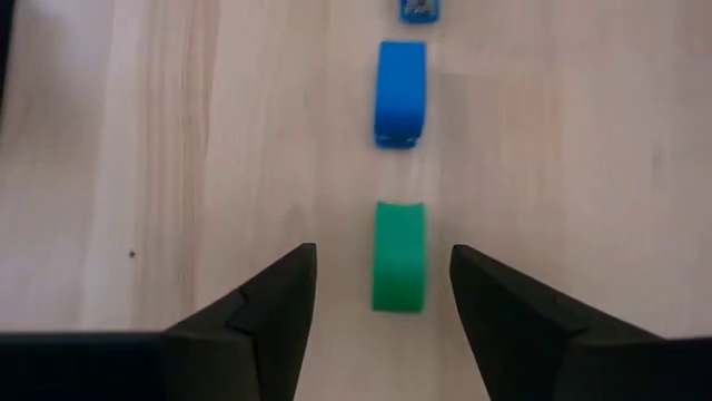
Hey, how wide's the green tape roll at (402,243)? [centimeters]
1.8
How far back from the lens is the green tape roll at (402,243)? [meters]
0.121
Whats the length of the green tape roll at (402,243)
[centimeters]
3.6
